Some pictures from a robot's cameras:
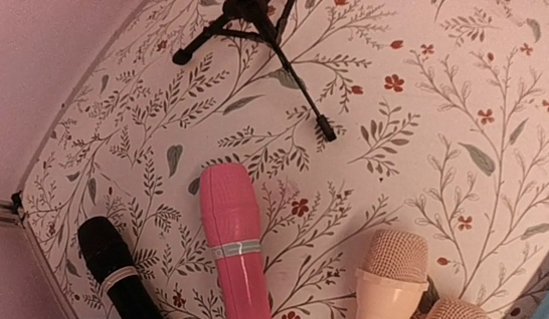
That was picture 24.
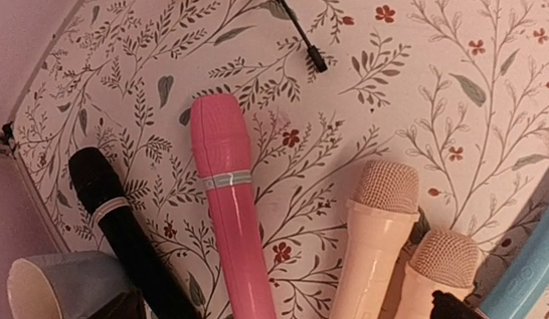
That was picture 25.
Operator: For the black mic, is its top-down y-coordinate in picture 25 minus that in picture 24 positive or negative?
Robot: Negative.
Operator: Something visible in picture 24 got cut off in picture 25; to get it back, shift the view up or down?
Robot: Up.
